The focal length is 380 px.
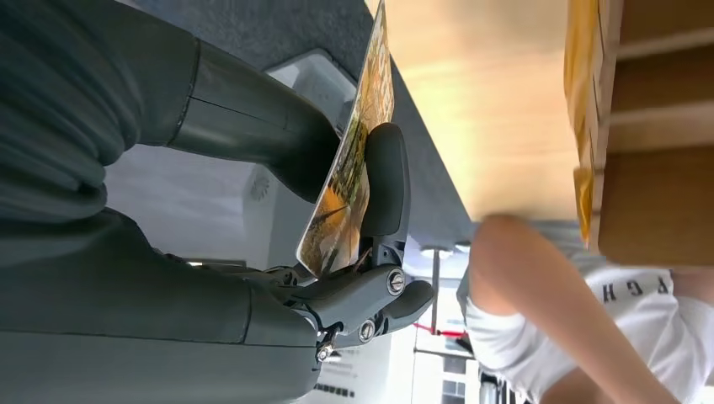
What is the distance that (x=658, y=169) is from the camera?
0.177m

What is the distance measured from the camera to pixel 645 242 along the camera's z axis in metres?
0.170

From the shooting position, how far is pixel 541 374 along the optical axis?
60.5 cm

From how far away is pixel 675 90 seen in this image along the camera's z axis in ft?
0.414

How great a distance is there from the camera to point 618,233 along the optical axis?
0.577 feet

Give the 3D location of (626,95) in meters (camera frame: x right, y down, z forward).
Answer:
(0.095, -0.037, 0.132)

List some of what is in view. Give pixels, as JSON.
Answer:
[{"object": "ID card", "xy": [349, 167]}]

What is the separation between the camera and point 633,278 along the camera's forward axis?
24.08 inches

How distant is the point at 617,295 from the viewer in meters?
0.610

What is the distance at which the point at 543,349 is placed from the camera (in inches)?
23.90
